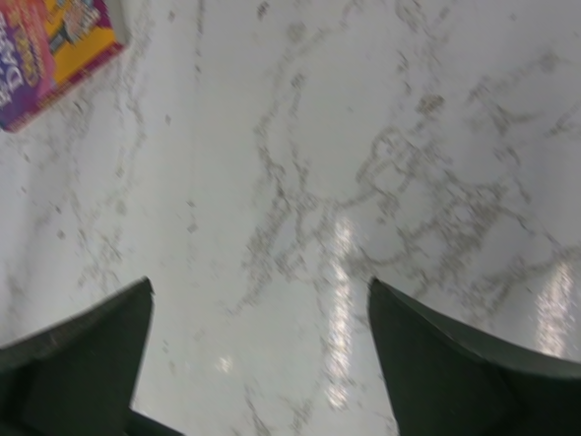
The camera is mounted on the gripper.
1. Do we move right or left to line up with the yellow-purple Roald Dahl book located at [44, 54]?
left
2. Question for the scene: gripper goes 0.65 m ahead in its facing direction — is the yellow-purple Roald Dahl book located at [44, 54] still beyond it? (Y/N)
N
